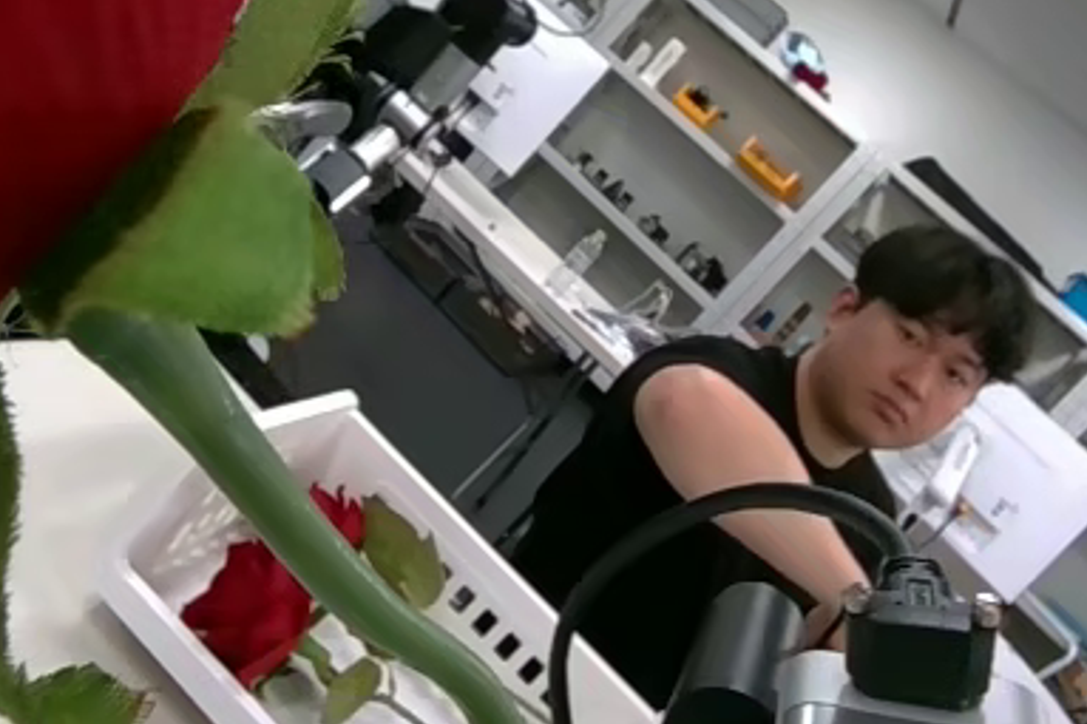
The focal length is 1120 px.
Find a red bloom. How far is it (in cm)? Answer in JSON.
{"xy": [254, 611], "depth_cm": 67.7}
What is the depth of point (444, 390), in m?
4.299
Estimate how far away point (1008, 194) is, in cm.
569.1
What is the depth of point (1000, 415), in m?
2.858
